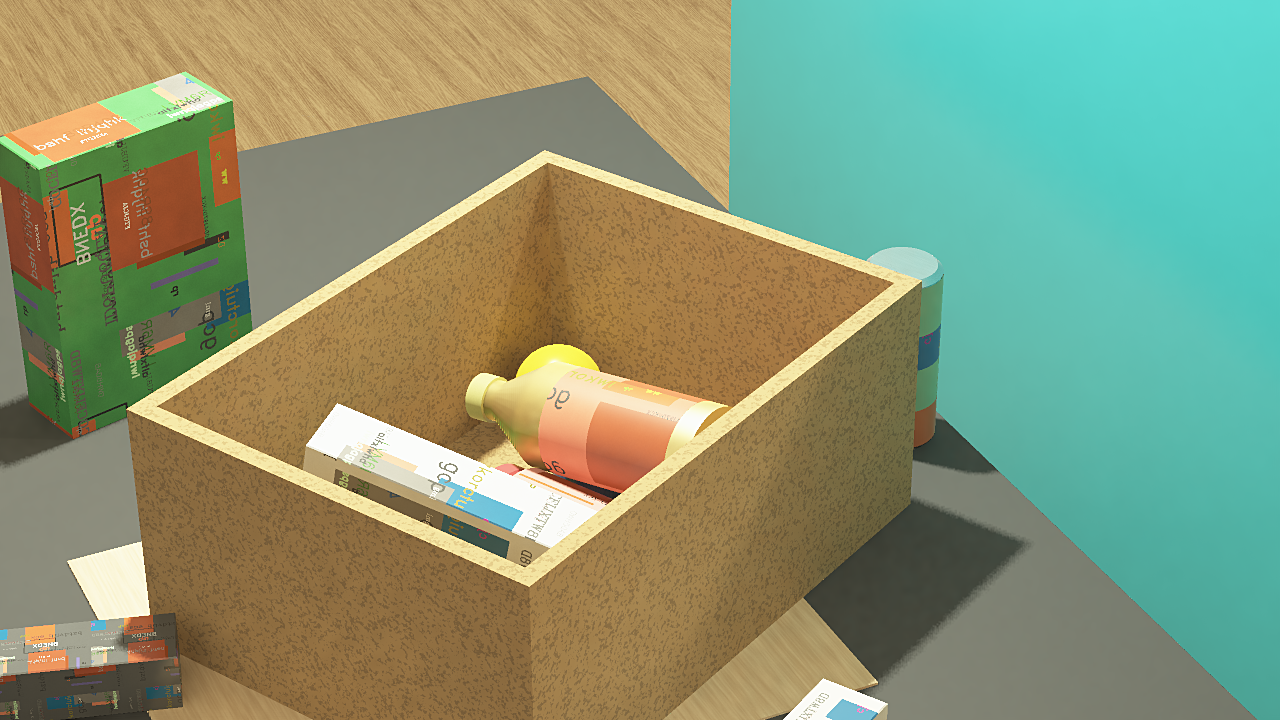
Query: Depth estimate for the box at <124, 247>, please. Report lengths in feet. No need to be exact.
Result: 6
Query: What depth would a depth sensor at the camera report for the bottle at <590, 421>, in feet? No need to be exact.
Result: 6
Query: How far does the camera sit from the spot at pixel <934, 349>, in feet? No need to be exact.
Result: 6
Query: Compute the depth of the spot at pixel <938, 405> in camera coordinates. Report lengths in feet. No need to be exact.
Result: 8
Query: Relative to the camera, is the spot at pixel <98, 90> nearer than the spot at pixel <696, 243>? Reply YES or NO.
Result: NO
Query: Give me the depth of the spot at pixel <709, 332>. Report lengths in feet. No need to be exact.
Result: 6
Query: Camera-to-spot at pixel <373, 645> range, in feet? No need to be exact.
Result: 6
